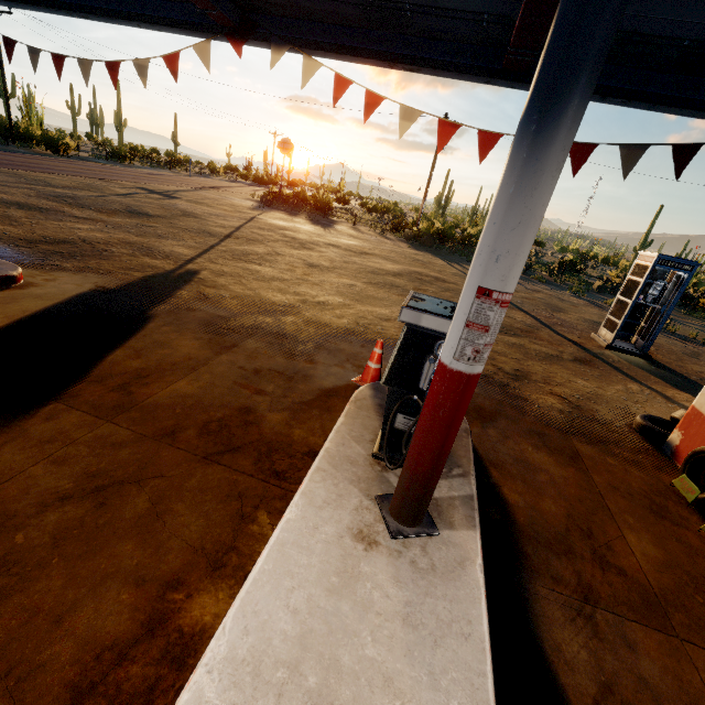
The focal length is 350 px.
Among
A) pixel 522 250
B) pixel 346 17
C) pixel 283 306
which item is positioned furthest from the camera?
pixel 283 306

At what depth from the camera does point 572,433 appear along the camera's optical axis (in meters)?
5.10

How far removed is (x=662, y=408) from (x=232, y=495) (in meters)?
7.93

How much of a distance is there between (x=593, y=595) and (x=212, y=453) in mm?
3370

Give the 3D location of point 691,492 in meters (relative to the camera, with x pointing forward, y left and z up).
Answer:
(4.09, -3.93, -1.63)

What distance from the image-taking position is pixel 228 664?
1.75m

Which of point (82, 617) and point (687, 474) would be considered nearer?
point (82, 617)

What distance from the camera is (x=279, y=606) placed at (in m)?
2.03

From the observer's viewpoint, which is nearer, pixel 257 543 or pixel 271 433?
pixel 257 543

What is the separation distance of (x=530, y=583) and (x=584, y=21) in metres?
3.46

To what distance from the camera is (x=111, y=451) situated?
10.4 ft

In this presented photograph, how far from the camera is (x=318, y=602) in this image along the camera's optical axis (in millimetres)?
2098

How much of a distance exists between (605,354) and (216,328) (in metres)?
9.83

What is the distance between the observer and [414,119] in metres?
4.43

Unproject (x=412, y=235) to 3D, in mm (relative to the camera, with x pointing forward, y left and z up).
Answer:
(25484, -4340, 8482)

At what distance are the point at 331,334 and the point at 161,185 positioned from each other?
863 inches

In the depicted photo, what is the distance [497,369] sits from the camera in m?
6.80

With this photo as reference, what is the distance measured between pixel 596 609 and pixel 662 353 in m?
11.8

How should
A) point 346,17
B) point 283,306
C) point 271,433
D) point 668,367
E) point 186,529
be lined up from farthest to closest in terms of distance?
point 668,367, point 283,306, point 346,17, point 271,433, point 186,529

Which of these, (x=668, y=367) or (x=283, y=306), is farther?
(x=668, y=367)

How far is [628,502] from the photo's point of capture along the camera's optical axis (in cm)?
394

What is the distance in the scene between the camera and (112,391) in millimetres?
3879

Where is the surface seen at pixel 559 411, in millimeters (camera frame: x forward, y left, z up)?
(5672, -3323, -948)
